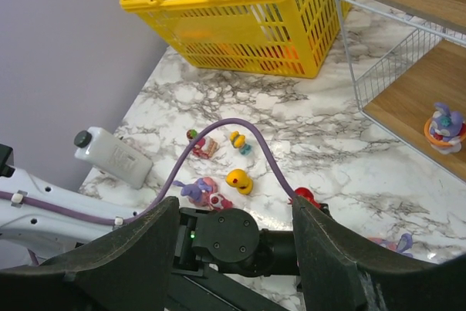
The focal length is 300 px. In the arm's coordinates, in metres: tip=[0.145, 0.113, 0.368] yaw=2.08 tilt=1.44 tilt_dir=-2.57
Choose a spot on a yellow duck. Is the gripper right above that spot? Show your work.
Yellow duck: pixel (238, 179)
Going straight down, the gripper lands at: (353, 295)
Error right in the image ≈ -0.156 m
Error up in the image ≈ 0.197 m
Image right, in the arm's axes = (cos(yaw), sin(yaw)) = (cos(2.08), sin(2.08)) = (-0.487, 0.873)
Image up, in the arm's axes = (-sin(yaw), cos(yaw)) = (-0.873, -0.487)
Move = error right × image right + error up × image up = -0.156 × (-0.487, 0.873) + 0.197 × (-0.873, -0.487) = (-0.096, -0.232) m
New position = tip + move = (0.145, 0.113) + (-0.096, -0.232) = (0.049, -0.119) m
Distance to move = √((-0.096)² + (-0.232)²) = 0.251 m
Lined up (within 0.02 m)? 0.251 ≥ 0.02, so no
